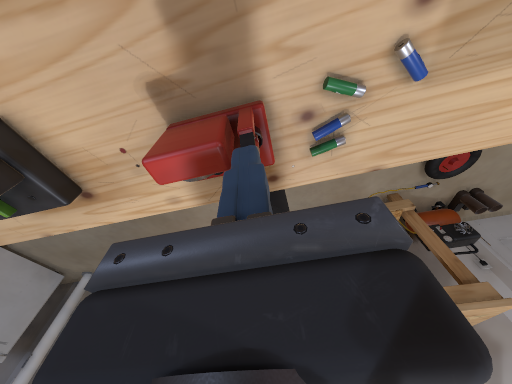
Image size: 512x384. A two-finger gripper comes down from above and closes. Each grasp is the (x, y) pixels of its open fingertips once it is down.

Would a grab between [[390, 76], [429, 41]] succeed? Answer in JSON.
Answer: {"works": true}

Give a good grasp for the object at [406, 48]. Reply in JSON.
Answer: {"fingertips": [[392, 75], [426, 43]]}

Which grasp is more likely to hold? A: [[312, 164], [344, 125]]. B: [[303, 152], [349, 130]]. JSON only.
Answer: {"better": "B", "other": "slips"}

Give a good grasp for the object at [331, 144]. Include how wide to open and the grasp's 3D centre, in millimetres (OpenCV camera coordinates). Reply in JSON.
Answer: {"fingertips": [[298, 155], [356, 131]], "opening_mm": 85, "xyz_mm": [104, -72, 270]}

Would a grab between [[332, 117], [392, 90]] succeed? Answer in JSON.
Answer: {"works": false, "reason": "finger_hits_object"}

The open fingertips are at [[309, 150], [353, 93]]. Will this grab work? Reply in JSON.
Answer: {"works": false, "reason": "slips"}

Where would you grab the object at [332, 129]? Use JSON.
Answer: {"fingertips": [[298, 138], [362, 111]]}

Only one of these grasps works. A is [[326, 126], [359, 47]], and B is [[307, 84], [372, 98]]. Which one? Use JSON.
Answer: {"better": "B", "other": "blocked"}

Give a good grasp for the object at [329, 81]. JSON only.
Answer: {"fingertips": [[335, 102], [351, 68]]}

